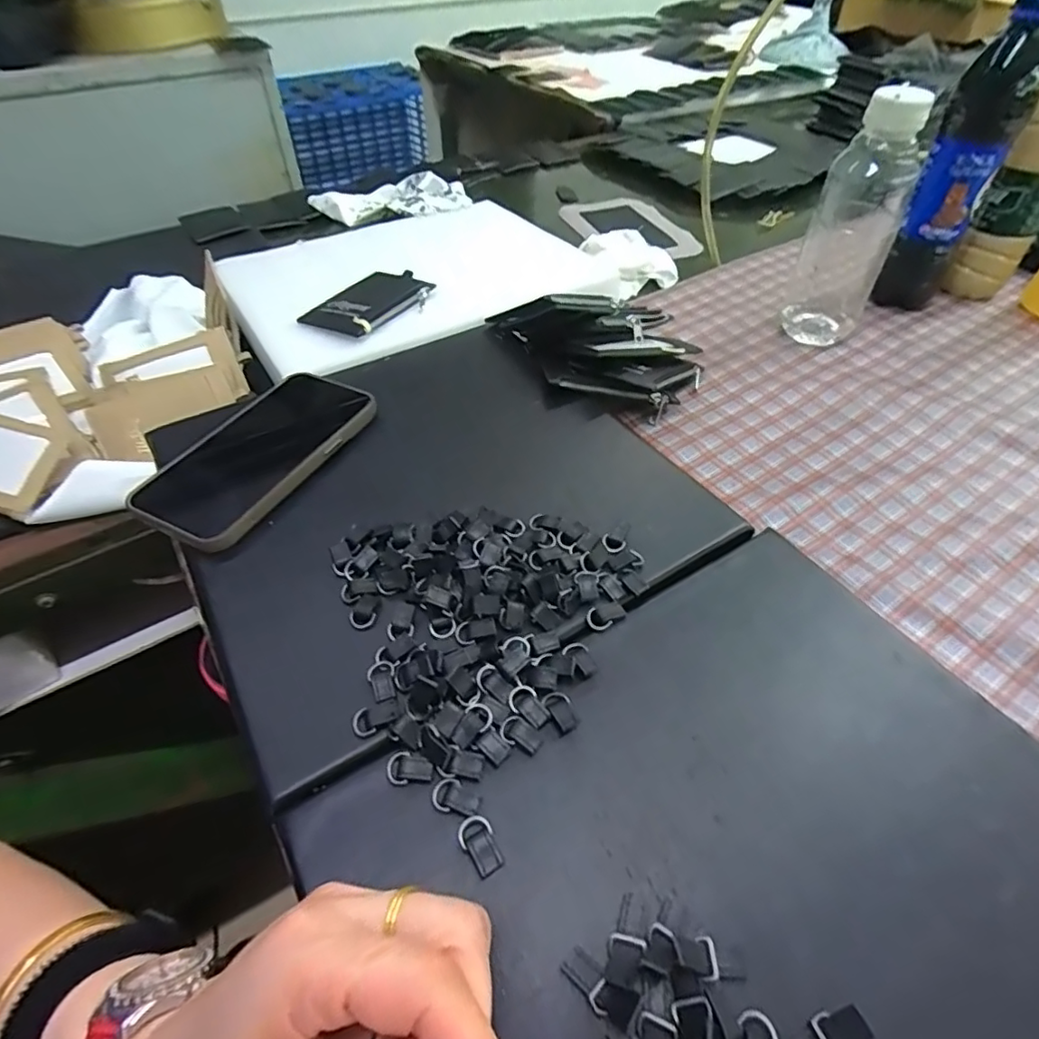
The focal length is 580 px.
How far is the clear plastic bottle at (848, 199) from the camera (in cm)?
48.8
